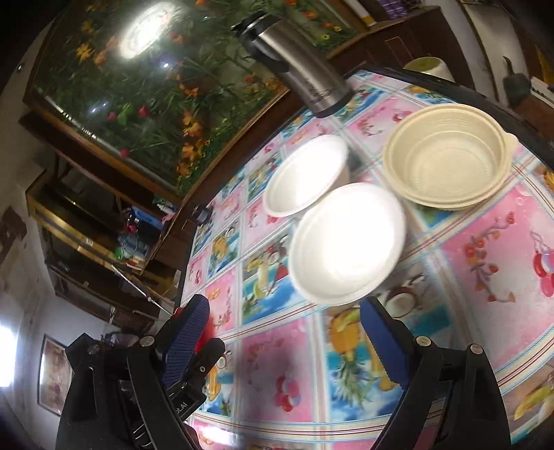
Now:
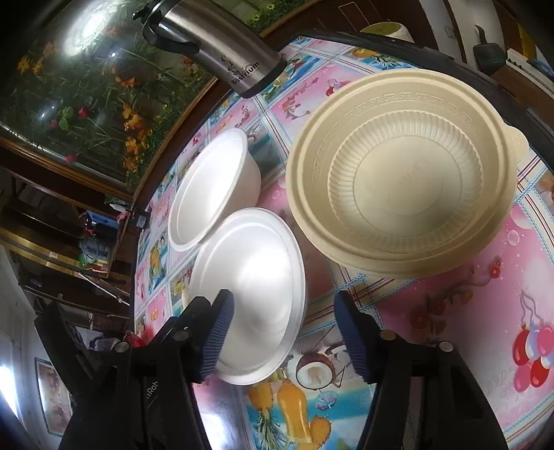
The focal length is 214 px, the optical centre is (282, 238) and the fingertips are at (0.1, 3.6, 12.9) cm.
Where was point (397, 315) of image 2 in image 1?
[455, 251]
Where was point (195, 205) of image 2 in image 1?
[285, 191]
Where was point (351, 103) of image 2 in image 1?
[418, 124]
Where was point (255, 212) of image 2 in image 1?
[359, 185]
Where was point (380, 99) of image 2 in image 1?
[435, 123]
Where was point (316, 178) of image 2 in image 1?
[399, 167]
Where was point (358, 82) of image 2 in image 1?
[420, 111]
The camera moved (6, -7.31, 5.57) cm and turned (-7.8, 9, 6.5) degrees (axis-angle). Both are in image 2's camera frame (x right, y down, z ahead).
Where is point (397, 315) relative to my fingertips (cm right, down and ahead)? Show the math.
In image 1: (455, 251)
Lens distortion: too large to triangulate
Depth ~ 11.0 cm
Right of the camera ~ 7.0 cm
Down from the camera ~ 4.7 cm
Offset = (right, down, depth) - fingertips = (7.0, 4.7, 11.0) - (0.1, 3.6, 12.9) = (6.9, 1.1, -1.9) cm
Between the fingers? no
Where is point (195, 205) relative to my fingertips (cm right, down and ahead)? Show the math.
In image 1: (285, 191)
Lens distortion: too large to triangulate
Depth ~ 26.9 cm
Right of the camera ~ -11.9 cm
Down from the camera ~ -4.5 cm
Offset = (right, down, depth) - fingertips = (-11.9, -4.5, 26.9) - (0.1, 3.6, 12.9) = (-12.0, -8.1, 14.0) cm
Between the fingers? no
